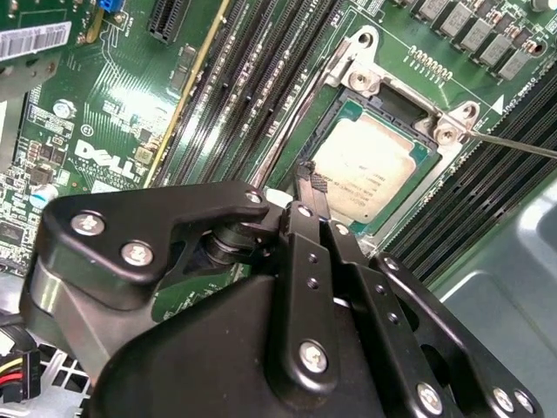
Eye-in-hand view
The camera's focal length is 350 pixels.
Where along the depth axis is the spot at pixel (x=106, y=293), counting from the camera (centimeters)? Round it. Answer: 7 cm
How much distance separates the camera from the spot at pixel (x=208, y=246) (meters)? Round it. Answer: 0.11 m
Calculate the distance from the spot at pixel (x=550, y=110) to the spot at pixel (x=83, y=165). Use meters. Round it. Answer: 0.21 m
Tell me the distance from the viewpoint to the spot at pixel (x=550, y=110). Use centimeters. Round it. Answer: 15 cm
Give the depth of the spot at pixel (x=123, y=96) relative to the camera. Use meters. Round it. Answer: 0.14 m
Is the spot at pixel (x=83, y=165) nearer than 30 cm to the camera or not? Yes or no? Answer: Yes
